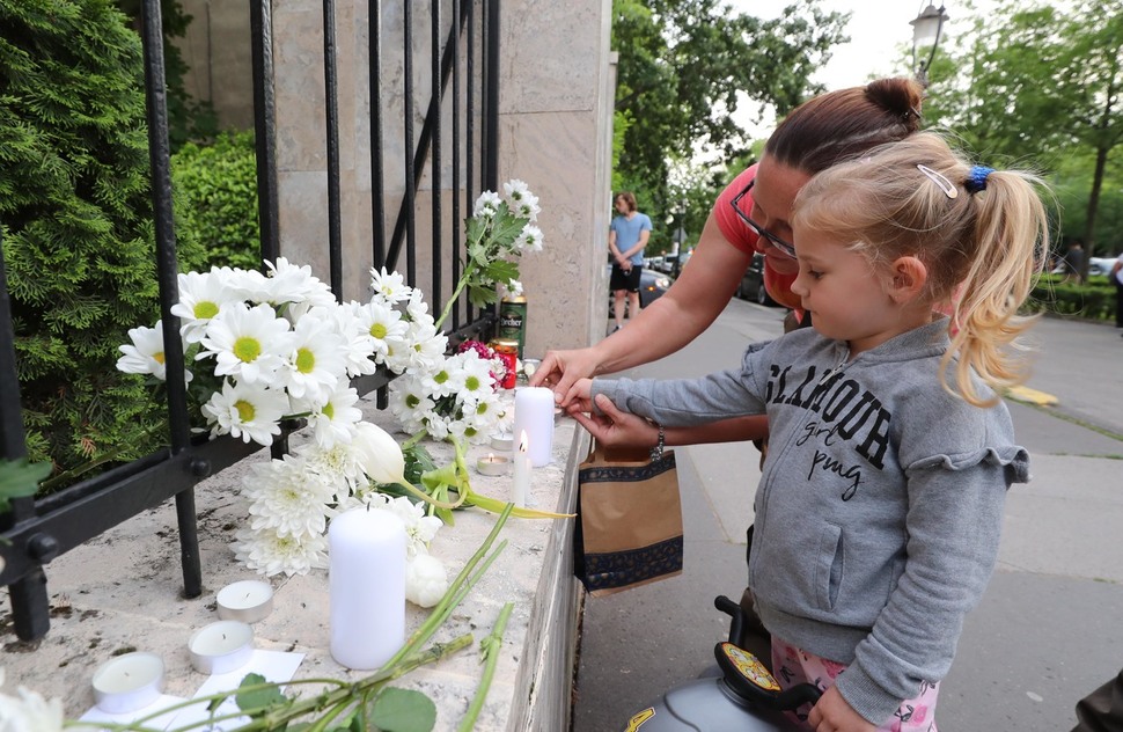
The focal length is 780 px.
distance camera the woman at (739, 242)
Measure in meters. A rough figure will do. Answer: 1.15
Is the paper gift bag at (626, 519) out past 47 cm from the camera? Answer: Yes
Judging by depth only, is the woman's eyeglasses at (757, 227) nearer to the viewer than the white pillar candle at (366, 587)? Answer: No
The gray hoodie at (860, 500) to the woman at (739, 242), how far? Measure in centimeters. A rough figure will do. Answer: 48
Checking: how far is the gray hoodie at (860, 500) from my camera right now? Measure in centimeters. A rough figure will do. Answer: 79
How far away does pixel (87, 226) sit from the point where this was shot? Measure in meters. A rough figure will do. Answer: 1.58
